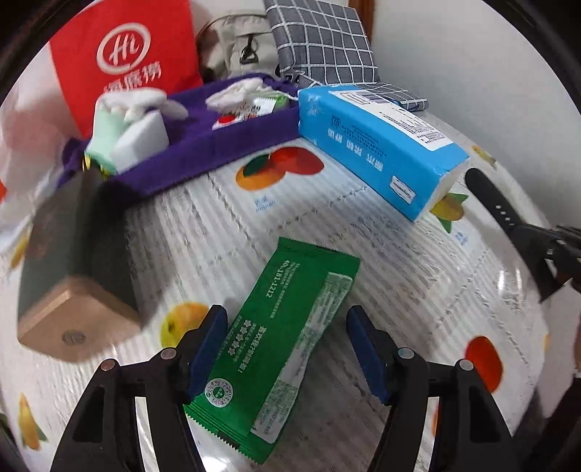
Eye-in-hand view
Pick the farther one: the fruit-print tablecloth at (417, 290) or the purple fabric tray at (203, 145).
purple fabric tray
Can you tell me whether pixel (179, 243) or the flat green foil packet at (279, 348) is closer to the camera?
flat green foil packet at (279, 348)
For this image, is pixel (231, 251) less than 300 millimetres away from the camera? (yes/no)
yes
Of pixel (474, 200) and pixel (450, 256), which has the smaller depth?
pixel (450, 256)
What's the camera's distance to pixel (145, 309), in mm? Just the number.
122
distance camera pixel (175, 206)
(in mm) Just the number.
167
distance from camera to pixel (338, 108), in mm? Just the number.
155
